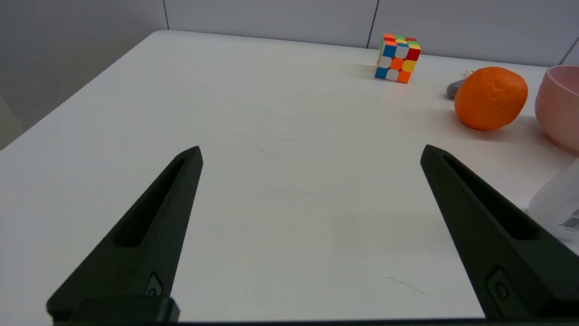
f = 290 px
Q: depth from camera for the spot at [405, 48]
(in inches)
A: Approx. 17.5 in
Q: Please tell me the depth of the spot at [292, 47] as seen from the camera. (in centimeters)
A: Approx. 56.2 cm
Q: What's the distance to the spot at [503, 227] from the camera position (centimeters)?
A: Approx. 8.5 cm
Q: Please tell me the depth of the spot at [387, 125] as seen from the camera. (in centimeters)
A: Approx. 37.4 cm
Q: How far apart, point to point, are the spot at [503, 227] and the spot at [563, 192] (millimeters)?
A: Approx. 220 mm
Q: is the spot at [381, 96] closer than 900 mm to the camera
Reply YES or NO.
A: YES
